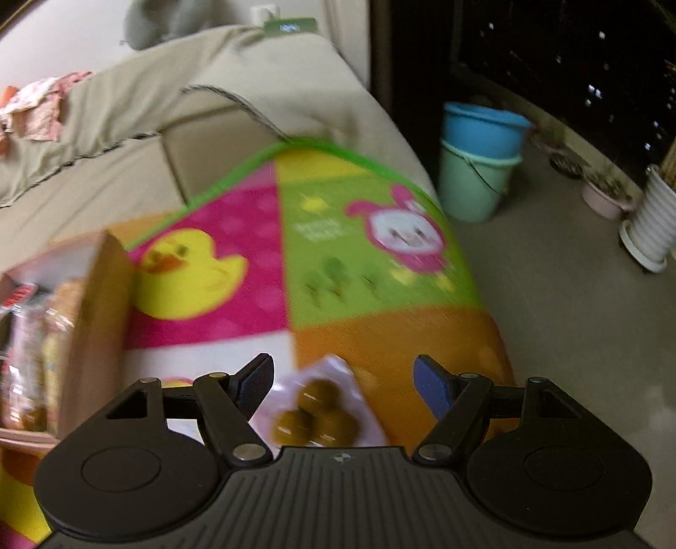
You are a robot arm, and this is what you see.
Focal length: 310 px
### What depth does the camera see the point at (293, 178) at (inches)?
13.9 in, roughly.

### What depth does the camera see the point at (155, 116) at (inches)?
28.5 in, roughly.

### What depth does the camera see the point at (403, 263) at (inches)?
10.7 in, roughly.

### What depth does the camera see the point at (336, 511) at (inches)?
1.6 in, roughly.

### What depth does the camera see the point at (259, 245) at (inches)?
11.7 in, roughly.

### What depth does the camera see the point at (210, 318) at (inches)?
9.7 in, roughly.

